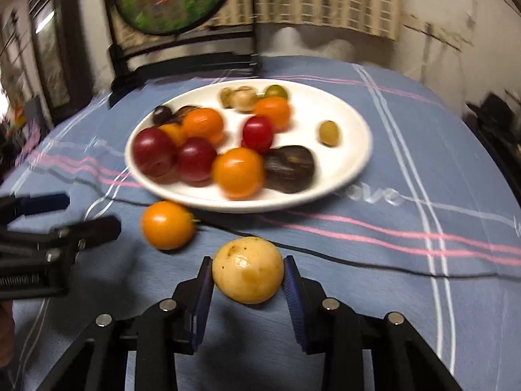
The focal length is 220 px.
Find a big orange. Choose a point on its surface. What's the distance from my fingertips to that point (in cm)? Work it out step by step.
Where the fingertips would meet: pixel (251, 267), depth ≈ 12.9 cm
Big orange: pixel (237, 169), depth ≈ 15.2 cm
Forward = object depth − fingertip depth = 15.2 − 12.9 = 2.3 cm
Right of the fingertips ≈ -0.9 cm
Down from the fingertips ≈ -6.2 cm
Distance = √(forward² + right² + down²) = √(2.3² + (-0.9)² + (-6.2)²) = 6.7 cm
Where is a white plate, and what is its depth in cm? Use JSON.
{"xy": [332, 158], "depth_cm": 19.9}
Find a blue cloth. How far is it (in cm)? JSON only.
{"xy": [430, 204], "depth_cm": 15.2}
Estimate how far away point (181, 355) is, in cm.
10.6
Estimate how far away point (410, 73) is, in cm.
67.9
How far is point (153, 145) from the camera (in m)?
0.154
